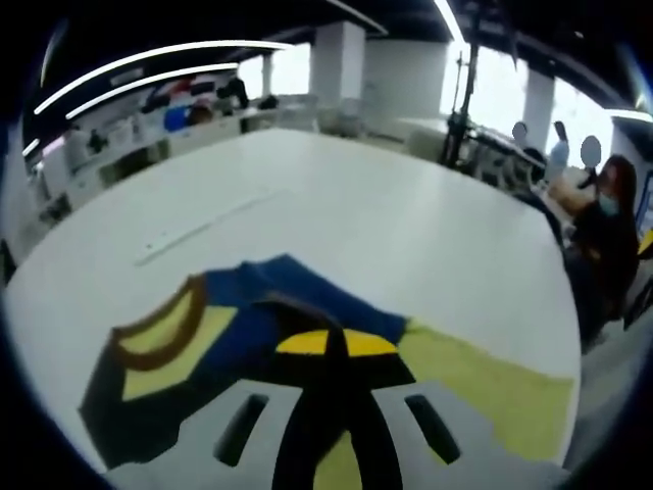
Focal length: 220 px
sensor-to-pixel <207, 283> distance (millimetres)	197
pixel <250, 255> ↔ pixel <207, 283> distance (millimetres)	63
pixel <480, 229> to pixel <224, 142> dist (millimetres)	897
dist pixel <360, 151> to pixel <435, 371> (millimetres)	614
